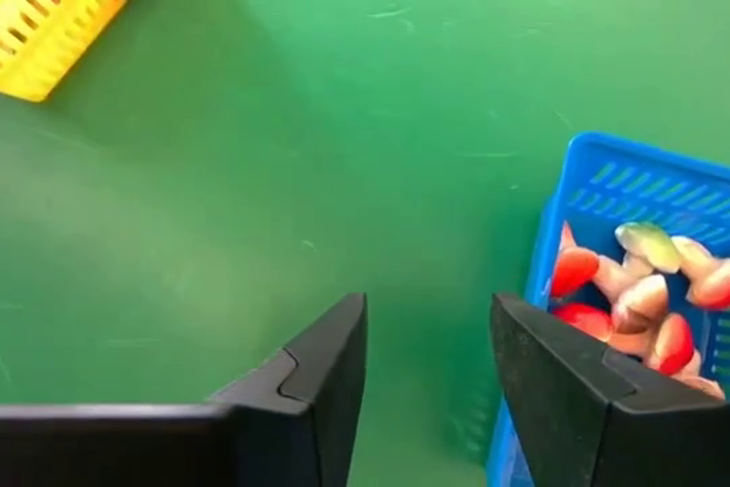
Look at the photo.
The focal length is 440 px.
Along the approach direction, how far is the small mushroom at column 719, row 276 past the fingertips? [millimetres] 74 mm.
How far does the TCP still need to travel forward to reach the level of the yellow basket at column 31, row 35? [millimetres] 104 mm.
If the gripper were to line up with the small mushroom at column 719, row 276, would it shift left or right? Right.
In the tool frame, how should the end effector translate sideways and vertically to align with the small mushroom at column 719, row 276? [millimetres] Right by 127 mm and down by 23 mm.
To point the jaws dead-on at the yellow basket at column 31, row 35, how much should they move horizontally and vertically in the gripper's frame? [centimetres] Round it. Left by 16 cm and up by 7 cm.
